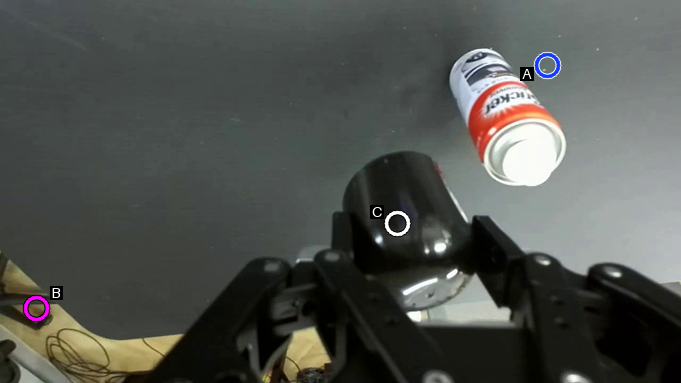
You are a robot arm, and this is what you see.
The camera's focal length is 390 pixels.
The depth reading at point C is 15.0cm.
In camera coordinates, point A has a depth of 36.9cm.
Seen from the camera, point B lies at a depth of 207.3cm.
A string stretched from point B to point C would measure 260.4cm.
